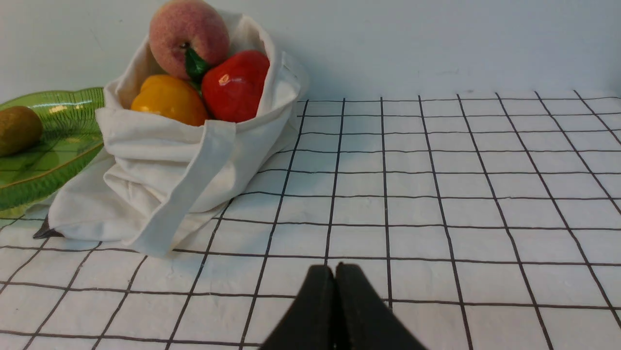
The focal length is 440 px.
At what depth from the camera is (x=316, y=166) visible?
45.8 centimetres

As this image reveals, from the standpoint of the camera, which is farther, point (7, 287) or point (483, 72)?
point (483, 72)

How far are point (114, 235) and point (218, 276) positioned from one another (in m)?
0.106

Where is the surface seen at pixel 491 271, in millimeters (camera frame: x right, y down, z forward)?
(128, 66, 329)

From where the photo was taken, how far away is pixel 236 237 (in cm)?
37.4

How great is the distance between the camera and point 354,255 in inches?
13.82

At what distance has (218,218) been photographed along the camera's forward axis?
1.290ft

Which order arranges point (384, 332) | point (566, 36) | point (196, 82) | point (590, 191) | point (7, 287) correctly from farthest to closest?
point (566, 36) > point (196, 82) > point (590, 191) > point (7, 287) > point (384, 332)

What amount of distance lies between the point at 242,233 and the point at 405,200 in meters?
0.150

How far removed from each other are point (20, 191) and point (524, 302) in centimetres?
41.8

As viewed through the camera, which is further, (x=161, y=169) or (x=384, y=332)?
(x=161, y=169)

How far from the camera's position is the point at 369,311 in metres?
0.089

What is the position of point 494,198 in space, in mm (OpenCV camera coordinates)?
(157, 14, 399)

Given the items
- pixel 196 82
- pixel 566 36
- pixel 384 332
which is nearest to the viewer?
pixel 384 332

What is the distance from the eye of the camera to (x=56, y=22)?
0.545 m

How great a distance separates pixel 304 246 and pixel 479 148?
0.228m

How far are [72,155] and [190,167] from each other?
26.5 centimetres

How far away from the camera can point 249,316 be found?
0.309 meters

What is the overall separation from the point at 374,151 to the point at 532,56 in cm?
24.2

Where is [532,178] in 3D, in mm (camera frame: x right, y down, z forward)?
(202, -5, 420)

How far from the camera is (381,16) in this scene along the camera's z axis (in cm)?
52.0

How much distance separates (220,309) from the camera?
31.5cm

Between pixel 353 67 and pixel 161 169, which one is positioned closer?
pixel 161 169
